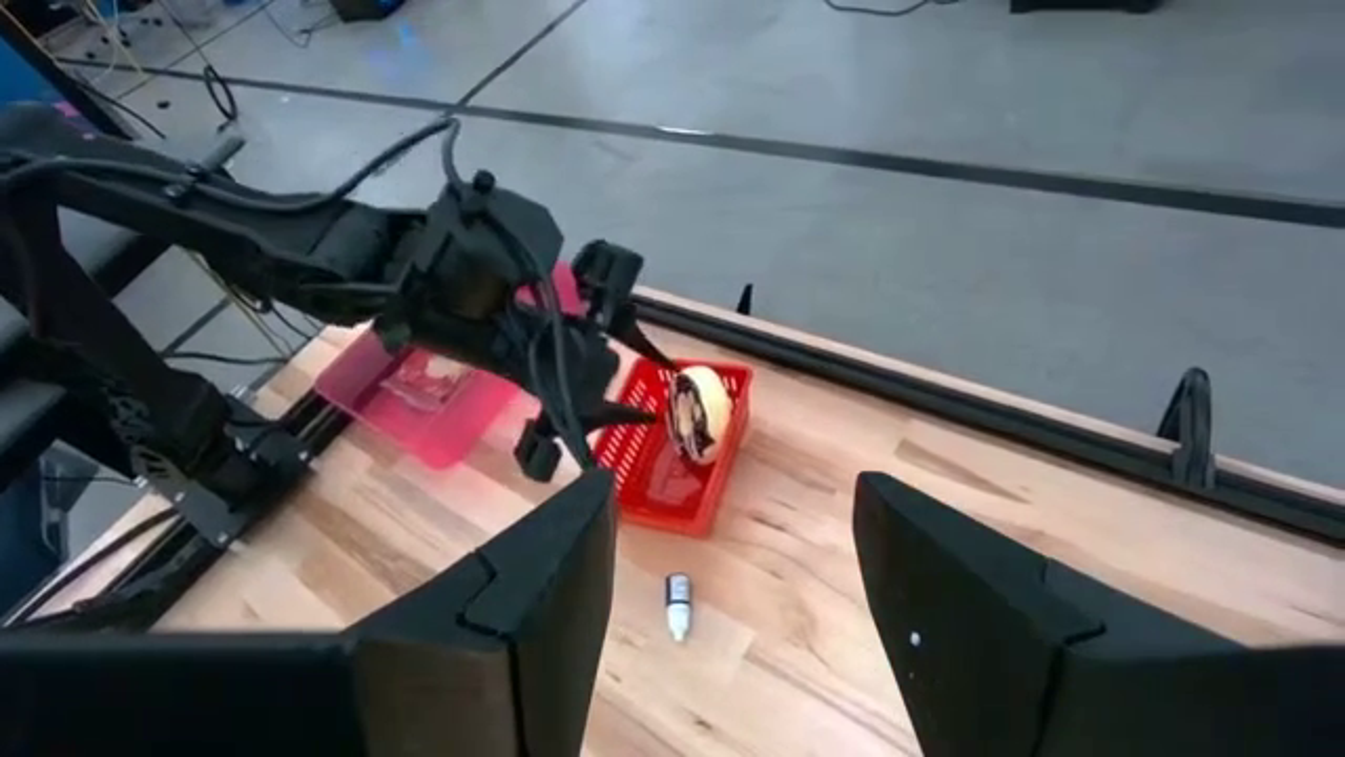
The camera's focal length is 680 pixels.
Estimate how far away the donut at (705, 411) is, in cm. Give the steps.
True span: about 8.3 cm
Edge pixels: (700, 366), (700, 465)
Span in pixels = 465 - 366 = 99 px
Depth = focal length * true span / span in pixels = 680 * 8.3 / 99 = 57.0 cm
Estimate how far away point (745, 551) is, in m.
0.545
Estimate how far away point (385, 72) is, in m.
4.058
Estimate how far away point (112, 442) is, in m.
0.955
